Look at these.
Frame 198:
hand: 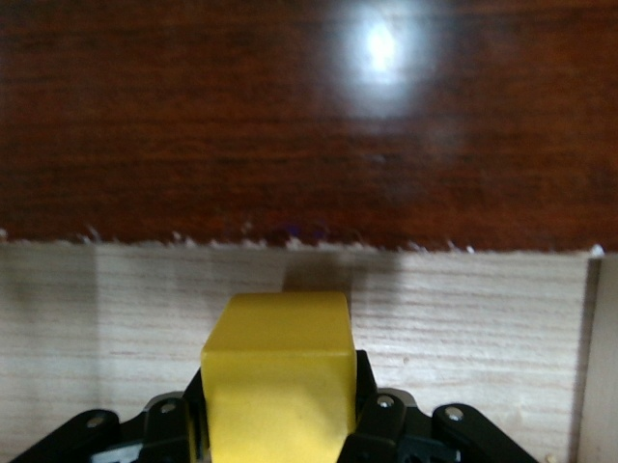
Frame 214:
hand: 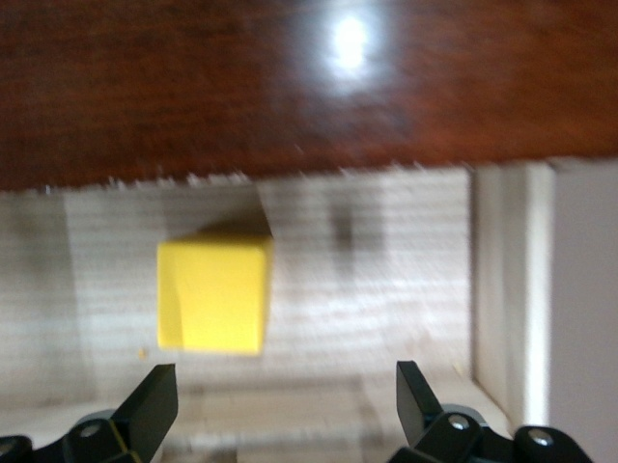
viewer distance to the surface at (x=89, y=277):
22.0 centimeters
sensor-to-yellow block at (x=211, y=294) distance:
17.0 centimeters
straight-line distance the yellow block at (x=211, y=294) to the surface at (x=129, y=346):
9.3 centimeters
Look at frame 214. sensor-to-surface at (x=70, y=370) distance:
22.5 centimeters
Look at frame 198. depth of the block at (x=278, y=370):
12.0 centimeters
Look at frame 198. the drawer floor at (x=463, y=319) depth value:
17.8 centimeters
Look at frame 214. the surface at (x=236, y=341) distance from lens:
17.1 centimeters
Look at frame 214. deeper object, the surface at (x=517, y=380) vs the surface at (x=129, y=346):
the surface at (x=129, y=346)
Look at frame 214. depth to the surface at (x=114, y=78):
13.2 centimeters
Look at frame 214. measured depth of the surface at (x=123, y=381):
22.6 centimeters
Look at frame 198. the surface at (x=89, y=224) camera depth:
9.4 centimeters
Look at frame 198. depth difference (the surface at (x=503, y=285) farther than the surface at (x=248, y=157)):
8.4 centimeters
